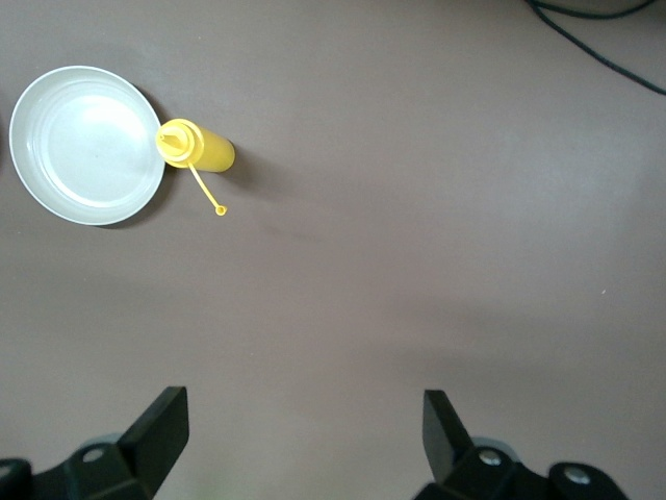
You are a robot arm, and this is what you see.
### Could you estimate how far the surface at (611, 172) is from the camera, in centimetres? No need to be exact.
54 cm.

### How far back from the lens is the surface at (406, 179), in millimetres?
543 mm.

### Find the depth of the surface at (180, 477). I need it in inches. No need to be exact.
24 in.

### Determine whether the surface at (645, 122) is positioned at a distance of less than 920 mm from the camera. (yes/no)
Yes.

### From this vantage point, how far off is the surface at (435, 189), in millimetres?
545 mm.

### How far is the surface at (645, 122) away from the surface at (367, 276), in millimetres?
423 mm.

